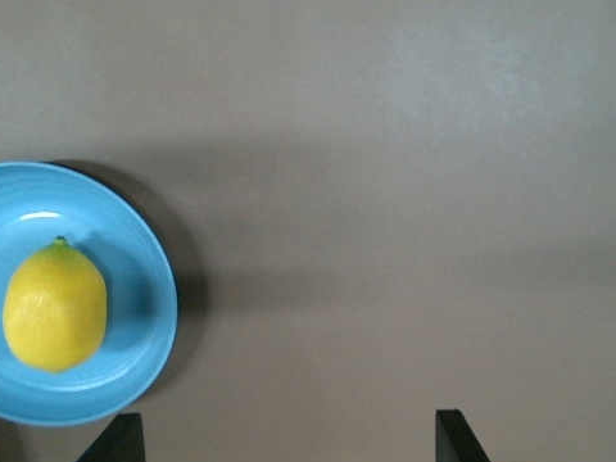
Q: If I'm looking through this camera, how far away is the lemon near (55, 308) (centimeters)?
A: about 32.0 centimeters
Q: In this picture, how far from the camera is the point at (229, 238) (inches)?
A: about 14.6 inches
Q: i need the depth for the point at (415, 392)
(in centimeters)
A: about 39.3 centimeters
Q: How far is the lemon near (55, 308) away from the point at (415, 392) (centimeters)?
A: about 26.9 centimeters
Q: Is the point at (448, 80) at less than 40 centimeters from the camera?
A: yes
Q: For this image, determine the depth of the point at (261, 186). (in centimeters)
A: about 36.2 centimeters
